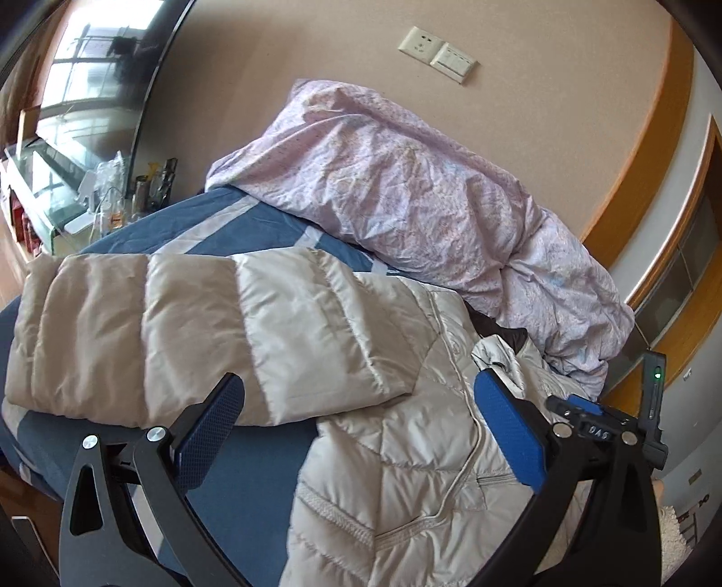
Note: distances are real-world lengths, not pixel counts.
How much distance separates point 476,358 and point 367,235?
0.264m

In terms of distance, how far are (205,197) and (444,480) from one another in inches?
19.04

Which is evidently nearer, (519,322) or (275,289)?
(275,289)

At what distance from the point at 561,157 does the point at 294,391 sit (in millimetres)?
784

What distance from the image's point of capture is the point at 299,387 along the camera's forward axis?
7.65 inches

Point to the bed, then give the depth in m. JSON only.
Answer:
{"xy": [253, 470], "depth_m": 0.141}

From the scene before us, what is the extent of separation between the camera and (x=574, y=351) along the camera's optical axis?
573 mm

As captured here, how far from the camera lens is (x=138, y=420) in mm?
120

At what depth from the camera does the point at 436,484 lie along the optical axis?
17.9cm

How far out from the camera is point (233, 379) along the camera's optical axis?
96 millimetres

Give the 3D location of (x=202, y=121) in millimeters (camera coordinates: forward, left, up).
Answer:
(594, 460, 496)

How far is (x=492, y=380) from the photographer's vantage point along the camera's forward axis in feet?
0.309

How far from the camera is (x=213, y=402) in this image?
8.0 centimetres

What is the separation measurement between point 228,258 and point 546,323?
637mm

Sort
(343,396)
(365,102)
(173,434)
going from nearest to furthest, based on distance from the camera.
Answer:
(173,434) → (343,396) → (365,102)

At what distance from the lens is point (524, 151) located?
53.5cm

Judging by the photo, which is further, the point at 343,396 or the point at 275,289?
the point at 275,289

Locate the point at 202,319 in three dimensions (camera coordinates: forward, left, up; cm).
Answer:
(20.0, 13.0, -2.3)
